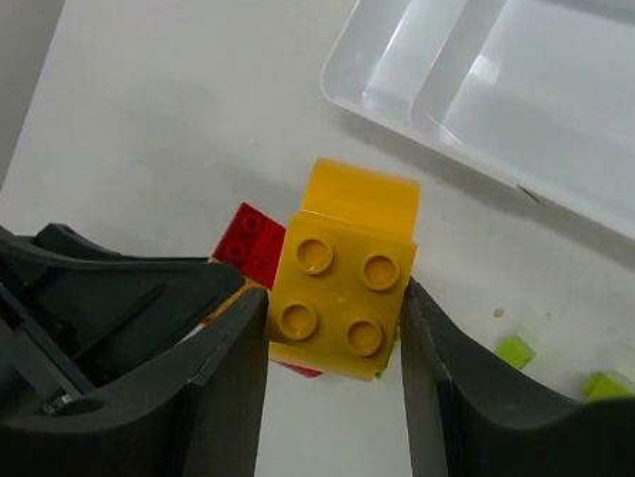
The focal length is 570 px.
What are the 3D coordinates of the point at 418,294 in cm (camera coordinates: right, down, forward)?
(2.4, 1.3, 13.3)

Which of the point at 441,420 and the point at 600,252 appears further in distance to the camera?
the point at 600,252

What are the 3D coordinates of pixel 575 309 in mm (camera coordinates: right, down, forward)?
(122, 34, 260)

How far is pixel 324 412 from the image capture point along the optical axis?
13.10 inches

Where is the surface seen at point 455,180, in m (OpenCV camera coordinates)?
(0.076, -0.032, 0.305)

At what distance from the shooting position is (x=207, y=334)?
0.109 m

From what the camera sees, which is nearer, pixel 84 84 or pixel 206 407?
pixel 206 407

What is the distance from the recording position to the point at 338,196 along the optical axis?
0.151 metres

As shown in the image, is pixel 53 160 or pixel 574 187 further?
pixel 53 160

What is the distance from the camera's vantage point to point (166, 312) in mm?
260

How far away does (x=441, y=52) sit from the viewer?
27.7 cm

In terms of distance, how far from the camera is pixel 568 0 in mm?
276

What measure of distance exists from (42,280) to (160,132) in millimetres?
233

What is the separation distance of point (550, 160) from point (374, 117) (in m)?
0.091

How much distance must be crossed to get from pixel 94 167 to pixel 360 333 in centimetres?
43.2

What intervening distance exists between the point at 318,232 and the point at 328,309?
19 millimetres

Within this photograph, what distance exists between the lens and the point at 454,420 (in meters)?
0.068

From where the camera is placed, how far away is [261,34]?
0.411 metres

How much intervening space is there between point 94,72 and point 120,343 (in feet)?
1.194

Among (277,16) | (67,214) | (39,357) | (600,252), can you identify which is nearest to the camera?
(39,357)

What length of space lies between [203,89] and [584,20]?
0.278 m

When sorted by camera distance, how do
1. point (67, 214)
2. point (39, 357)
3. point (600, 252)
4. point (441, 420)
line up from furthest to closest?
point (67, 214) > point (600, 252) > point (39, 357) > point (441, 420)

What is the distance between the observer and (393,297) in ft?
0.445
